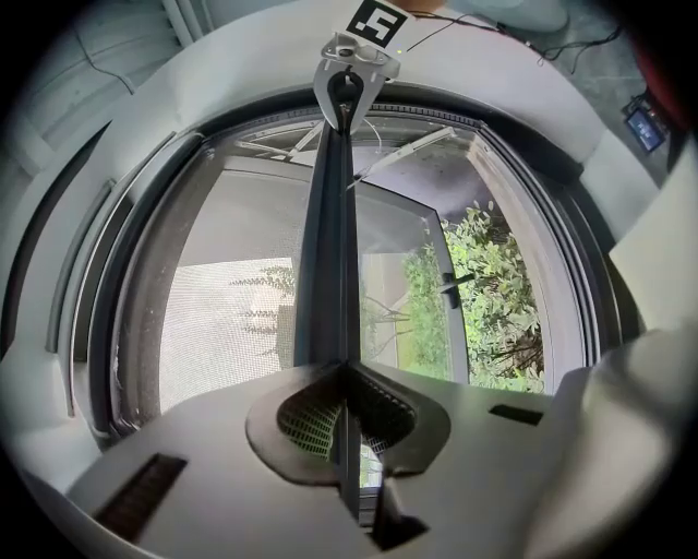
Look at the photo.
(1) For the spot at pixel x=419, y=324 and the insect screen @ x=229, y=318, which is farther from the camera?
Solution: The spot at pixel x=419, y=324 sits farther back.
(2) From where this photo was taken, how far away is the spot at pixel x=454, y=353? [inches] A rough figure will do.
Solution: It's 17in away.
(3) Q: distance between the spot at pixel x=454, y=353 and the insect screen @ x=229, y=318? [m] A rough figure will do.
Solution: Around 0.60m, point to point.
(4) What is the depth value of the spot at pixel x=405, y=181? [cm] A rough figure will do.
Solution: The camera is 56cm from the spot at pixel x=405, y=181.
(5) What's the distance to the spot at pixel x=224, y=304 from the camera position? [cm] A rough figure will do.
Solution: The spot at pixel x=224, y=304 sits about 28cm away.
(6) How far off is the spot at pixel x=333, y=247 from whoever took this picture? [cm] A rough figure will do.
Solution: That's 13cm.
